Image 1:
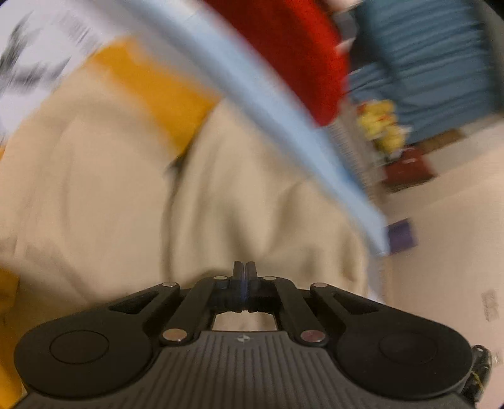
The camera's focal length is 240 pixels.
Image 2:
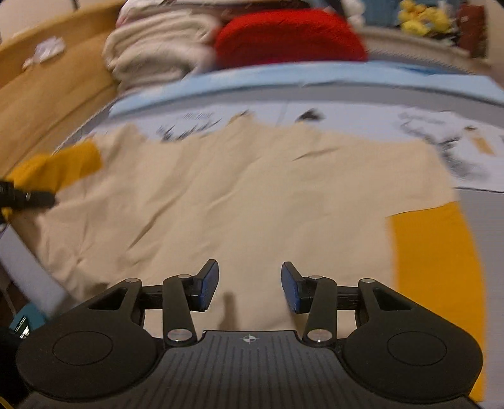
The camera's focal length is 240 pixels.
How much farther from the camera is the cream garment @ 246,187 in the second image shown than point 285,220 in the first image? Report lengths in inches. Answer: 2.1 in
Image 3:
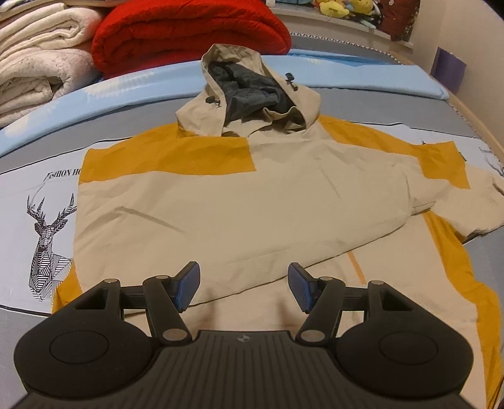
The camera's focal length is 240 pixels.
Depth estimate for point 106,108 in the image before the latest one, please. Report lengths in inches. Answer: ~38.6 in
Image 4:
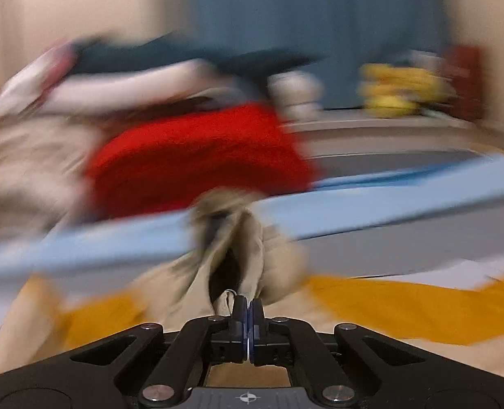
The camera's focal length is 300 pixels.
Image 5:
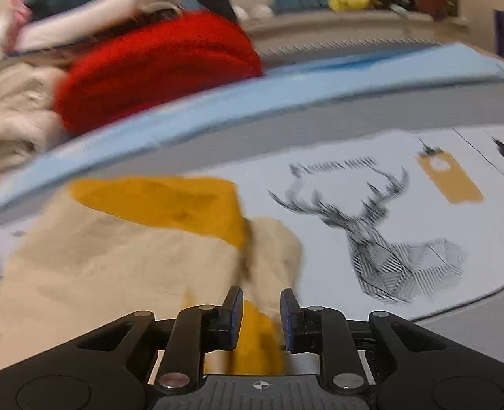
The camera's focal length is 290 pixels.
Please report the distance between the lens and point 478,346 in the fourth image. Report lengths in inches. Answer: ~9.4 in
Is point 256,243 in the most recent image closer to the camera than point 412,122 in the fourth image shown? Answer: Yes
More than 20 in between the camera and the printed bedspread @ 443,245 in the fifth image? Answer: No
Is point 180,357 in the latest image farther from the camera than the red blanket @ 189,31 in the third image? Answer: No
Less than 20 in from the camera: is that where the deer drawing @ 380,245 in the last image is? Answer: Yes
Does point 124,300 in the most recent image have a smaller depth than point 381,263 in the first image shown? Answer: Yes
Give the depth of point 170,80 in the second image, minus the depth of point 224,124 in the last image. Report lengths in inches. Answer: 10.5 in
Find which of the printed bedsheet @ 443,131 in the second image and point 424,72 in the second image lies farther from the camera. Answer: Point 424,72 in the second image
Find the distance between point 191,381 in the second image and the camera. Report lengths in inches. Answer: ~1.5 in
